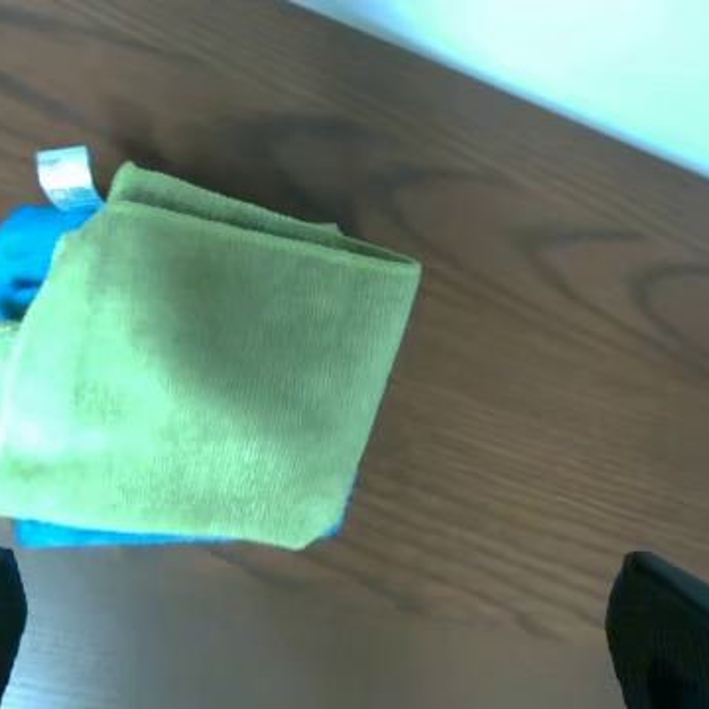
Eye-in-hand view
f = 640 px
Would a 80 mm advance of the TCP along its approach vector fall short of the loosely green microfibre cloth at pixel (180, 383)?
[A] Yes
[B] No

A

Would a 440 mm advance of the TCP along its approach vector fall short of the blue cloth at pixel (22, 243)?
[A] Yes
[B] No

B

Looking at the image, does the loosely green microfibre cloth at pixel (180, 383) sit to the right of the end effector?
[A] No
[B] Yes

A

In image terms, is the blue cloth at pixel (22, 243) left of the end effector?
[A] Yes
[B] No

A

